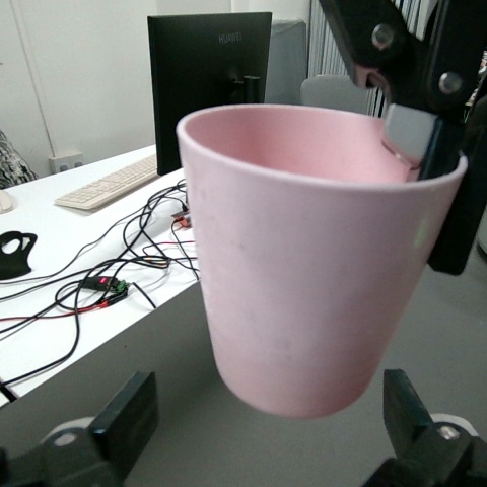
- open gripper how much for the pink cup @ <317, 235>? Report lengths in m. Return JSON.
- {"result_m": 0.085}
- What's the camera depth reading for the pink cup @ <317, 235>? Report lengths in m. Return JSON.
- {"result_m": 0.114}
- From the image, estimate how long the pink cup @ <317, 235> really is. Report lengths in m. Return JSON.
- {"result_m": 0.130}
